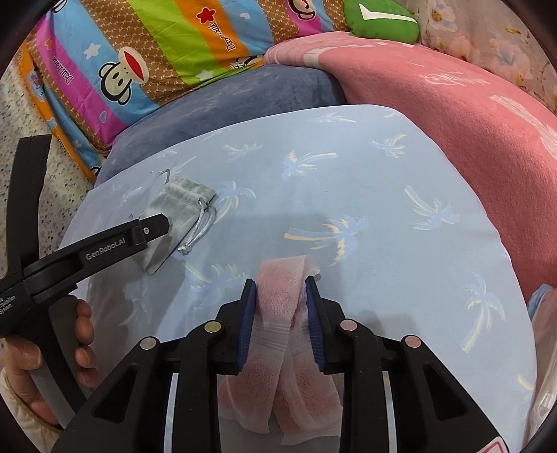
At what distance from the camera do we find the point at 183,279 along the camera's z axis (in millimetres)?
147

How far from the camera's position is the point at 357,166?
176 mm

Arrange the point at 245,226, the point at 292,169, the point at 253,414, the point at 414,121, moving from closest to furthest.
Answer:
the point at 253,414, the point at 245,226, the point at 292,169, the point at 414,121

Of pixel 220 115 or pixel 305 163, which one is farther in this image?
pixel 220 115

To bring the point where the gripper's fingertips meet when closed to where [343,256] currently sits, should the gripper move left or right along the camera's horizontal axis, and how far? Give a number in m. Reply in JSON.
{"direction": "right", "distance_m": 0.038}

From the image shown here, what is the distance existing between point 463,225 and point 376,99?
35.1cm

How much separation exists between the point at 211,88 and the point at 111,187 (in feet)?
1.68

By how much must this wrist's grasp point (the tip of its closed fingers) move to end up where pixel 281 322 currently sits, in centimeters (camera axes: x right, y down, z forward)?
(0.0, 0.8, -2.5)

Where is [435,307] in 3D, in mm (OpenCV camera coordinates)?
(90, 42, 96)

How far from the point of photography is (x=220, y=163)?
8.87 inches

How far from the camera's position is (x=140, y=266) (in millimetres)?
165

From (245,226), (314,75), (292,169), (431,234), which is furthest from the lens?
(314,75)

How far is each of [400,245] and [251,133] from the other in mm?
221

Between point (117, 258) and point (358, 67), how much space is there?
505 mm

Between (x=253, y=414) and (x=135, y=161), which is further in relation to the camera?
(x=135, y=161)

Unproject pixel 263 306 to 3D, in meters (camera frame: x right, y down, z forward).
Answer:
(-0.009, 0.039, 0.111)

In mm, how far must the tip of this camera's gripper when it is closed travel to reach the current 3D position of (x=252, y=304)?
28

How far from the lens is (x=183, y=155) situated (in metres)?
0.27

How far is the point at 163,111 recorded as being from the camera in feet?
1.88

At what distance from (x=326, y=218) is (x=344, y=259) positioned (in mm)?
34

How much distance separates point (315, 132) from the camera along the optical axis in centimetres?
22.2

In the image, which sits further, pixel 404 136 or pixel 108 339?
pixel 404 136

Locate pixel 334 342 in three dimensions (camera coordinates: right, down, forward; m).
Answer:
(0.021, 0.041, 0.072)

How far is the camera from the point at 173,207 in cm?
18.9

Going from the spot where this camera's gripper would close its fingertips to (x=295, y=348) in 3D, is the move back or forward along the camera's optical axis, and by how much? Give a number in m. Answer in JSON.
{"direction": "back", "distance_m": 0.029}

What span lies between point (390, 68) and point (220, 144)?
33.6 centimetres

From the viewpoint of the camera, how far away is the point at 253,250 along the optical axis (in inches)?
5.83
